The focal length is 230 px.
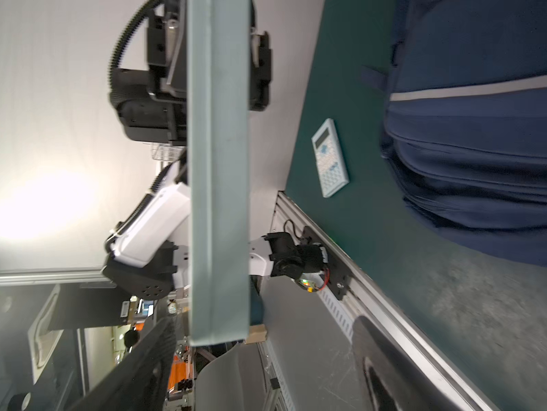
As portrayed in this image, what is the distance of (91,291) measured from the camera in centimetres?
82.2

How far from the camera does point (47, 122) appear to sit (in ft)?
1.76

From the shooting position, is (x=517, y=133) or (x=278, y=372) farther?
(x=278, y=372)

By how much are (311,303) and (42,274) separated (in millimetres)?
822

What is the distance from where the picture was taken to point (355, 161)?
19.09 inches

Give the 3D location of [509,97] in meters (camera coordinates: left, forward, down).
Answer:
(-0.203, 0.208, -0.087)

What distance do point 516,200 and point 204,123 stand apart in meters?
0.28

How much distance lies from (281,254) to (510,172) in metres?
0.35

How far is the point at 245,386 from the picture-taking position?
1014 mm

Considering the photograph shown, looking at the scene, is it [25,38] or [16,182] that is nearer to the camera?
[25,38]

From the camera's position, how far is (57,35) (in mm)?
484

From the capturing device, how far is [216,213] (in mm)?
94

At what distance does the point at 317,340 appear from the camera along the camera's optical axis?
57.0 centimetres

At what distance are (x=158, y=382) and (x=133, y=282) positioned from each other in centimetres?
34.9

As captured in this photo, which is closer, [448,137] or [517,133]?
[517,133]

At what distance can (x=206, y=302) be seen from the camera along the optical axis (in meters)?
0.09

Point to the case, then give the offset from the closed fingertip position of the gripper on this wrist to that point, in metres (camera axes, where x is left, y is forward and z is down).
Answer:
(218, 178), offset (0.016, -0.001, -0.059)

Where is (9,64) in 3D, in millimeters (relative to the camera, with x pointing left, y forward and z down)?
(601, 481, -300)
